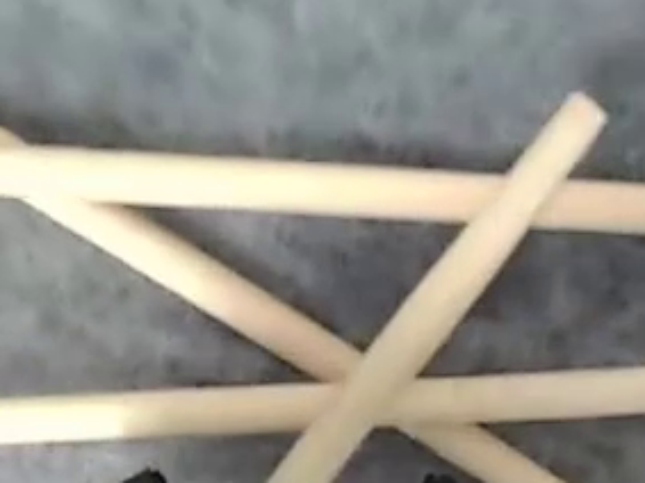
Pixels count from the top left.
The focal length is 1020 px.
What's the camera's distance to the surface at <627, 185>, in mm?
121 mm
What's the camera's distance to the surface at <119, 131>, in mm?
120 mm
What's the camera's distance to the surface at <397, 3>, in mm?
119 mm
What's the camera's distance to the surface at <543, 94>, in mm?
121 mm
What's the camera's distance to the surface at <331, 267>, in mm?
123 mm
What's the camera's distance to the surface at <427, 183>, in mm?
119 mm
